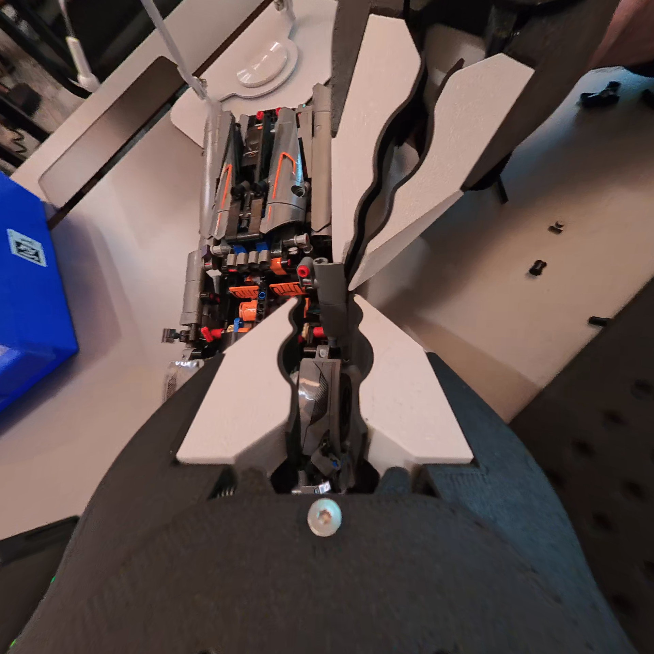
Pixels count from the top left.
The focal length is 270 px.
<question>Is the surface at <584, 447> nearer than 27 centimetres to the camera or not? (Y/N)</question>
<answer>Y</answer>
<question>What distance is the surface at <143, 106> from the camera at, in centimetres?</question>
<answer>37.3</answer>
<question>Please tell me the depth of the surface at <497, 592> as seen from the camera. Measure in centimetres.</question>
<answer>4.1</answer>
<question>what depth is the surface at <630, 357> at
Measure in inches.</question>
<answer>5.8</answer>
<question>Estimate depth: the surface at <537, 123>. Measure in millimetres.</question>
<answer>97</answer>
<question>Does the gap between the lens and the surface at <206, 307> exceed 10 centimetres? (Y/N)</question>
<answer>Y</answer>
